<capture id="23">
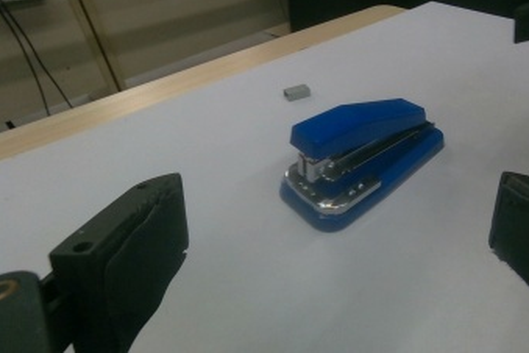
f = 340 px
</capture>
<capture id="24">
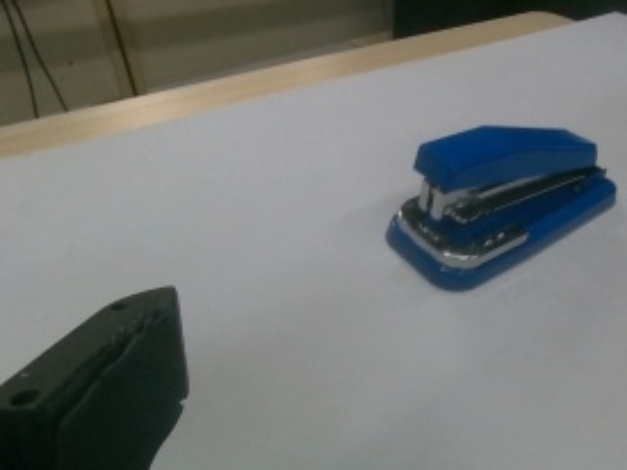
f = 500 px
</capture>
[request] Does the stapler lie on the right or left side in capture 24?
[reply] Right
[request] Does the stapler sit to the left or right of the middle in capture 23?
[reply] Right
